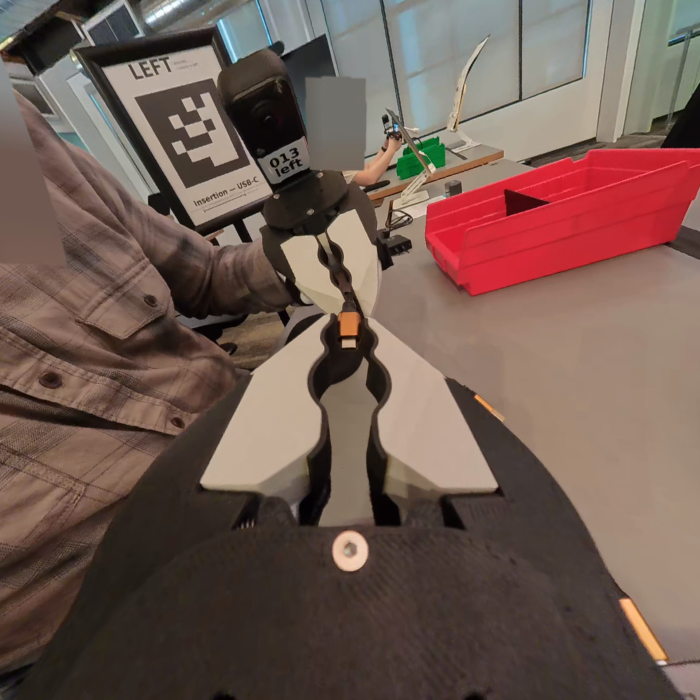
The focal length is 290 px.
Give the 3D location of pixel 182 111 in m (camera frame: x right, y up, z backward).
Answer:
(-0.321, 0.457, -0.562)

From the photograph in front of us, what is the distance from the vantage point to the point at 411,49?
12.438ft

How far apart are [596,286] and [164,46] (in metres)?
0.800

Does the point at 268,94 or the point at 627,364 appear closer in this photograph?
the point at 268,94

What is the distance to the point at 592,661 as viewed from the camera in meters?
0.039

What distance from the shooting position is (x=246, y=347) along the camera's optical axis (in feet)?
7.422

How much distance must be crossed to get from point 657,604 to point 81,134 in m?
6.066

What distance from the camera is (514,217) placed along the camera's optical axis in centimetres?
35.8

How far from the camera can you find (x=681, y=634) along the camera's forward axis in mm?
137

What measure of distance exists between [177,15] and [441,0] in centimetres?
308.6

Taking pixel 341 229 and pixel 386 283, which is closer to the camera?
pixel 341 229

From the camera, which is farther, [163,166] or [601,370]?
[163,166]

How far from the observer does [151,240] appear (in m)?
0.368

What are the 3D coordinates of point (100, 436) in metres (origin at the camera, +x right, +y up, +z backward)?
(-0.190, -0.066, -0.223)

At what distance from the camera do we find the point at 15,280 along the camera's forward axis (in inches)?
8.42

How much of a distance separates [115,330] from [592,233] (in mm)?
549

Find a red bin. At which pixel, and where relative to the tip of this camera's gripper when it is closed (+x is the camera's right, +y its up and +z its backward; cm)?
(560,220), offset (26.1, 14.6, -21.2)

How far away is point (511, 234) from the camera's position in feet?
1.222
